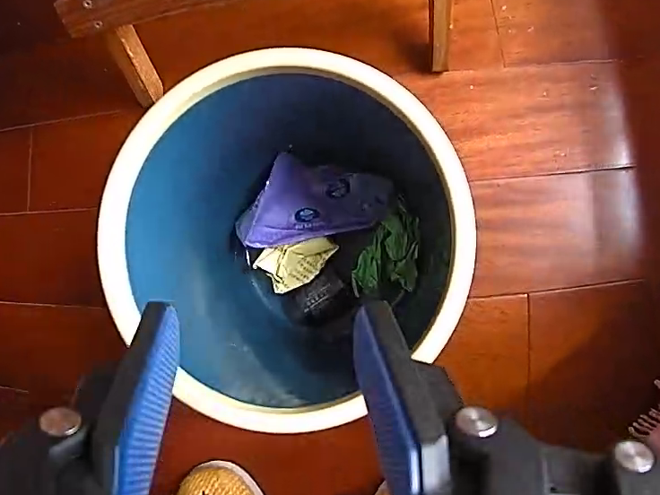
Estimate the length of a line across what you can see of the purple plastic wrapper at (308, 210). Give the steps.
True size ~ 11.1 cm
Edge pixels: (257, 197), (371, 226)
Apparent size = sqrt((371 - 257)**2 + (226 - 197)**2) = 118 px
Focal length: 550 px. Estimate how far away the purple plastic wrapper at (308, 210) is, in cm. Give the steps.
Distance from the camera = focal length * true size / apparent size = 550 * 11.1 / 118 = 51.7 cm
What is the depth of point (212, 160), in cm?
43.9
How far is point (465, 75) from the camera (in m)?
0.558
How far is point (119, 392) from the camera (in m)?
0.088
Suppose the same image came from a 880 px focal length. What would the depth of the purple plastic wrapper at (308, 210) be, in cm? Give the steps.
Distance from the camera = focal length * true size / apparent size = 880 * 11.1 / 118 = 82.8 cm
